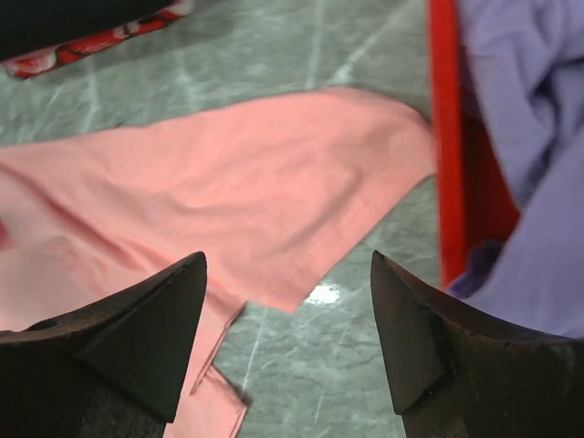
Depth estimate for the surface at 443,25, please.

20cm

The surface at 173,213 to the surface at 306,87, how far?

18cm

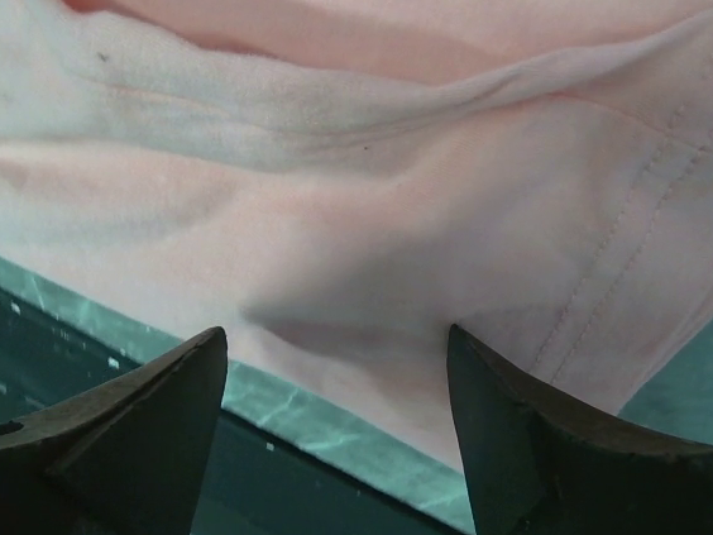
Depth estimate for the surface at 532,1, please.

10cm

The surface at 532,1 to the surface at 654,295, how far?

8cm

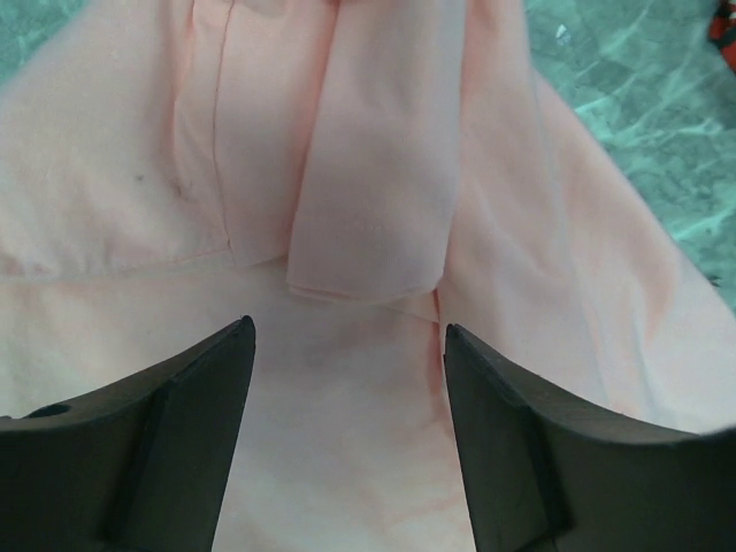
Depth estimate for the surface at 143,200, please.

16cm

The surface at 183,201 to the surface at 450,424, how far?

17cm

